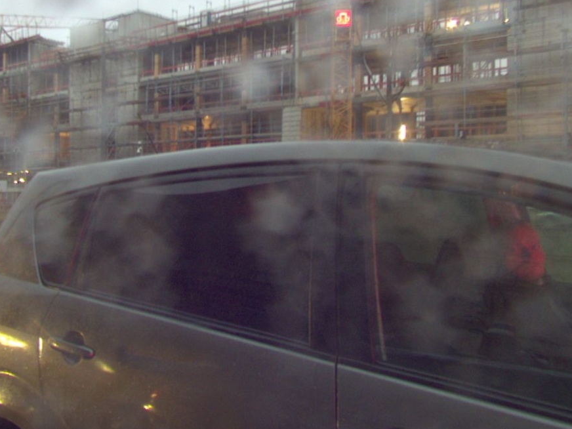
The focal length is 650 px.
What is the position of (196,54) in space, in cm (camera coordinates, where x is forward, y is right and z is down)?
(5935, -838, -1435)

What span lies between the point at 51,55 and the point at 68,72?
2.64 meters

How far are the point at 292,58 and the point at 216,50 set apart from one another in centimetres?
1300

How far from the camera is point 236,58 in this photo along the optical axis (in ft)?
206

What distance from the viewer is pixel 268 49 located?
64351 mm

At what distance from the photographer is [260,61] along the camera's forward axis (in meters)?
55.4

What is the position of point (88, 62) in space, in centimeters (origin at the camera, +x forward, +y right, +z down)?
(6596, -2076, -1553)

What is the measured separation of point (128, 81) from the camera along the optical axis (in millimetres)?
64496

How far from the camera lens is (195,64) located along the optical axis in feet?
194

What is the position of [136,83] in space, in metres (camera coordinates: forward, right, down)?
(63.79, -15.05, -12.80)

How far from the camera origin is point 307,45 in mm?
54600

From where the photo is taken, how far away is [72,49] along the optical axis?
69.4m

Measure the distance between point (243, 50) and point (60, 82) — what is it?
26745 mm

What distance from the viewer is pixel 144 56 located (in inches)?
2537

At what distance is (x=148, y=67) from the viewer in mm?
65022
